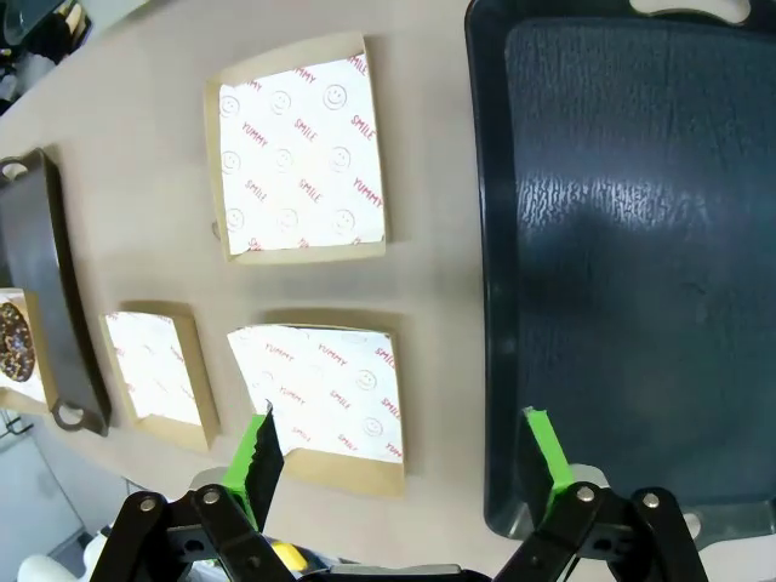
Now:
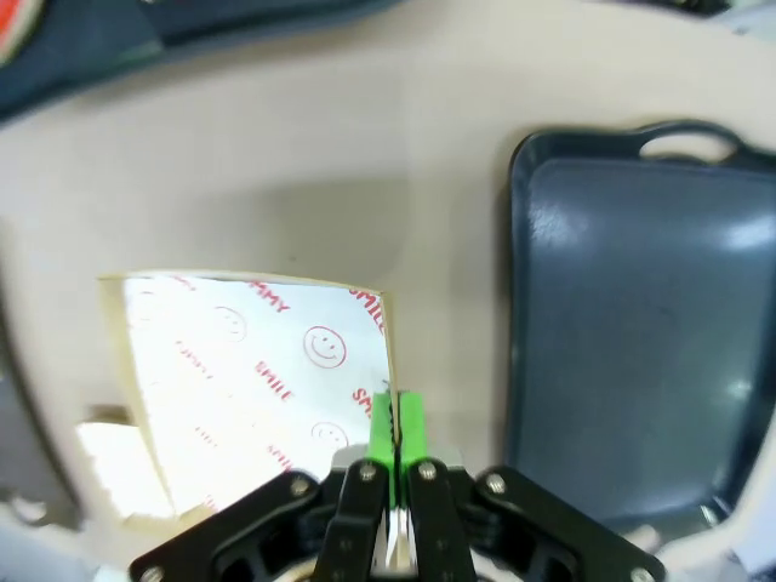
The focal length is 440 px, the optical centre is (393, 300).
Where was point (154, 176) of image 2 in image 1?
[174, 81]
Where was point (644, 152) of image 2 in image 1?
[637, 5]
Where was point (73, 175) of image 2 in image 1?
[118, 91]
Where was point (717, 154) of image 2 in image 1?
[734, 11]
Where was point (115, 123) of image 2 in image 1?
[149, 43]
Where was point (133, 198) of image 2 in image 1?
[159, 102]
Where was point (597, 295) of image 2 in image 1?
[598, 170]
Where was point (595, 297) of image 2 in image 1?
[597, 173]
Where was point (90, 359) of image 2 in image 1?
[121, 254]
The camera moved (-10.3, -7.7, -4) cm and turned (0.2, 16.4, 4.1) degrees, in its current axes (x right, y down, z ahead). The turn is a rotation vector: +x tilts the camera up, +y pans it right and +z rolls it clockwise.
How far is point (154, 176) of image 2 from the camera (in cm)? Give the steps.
Match in image 1: (174, 81)
Lens distortion: too large to triangulate
Depth: about 28.5 cm
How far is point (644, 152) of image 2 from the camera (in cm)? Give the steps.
Match in image 1: (637, 5)
Lens distortion: too large to triangulate
Depth: about 26.2 cm
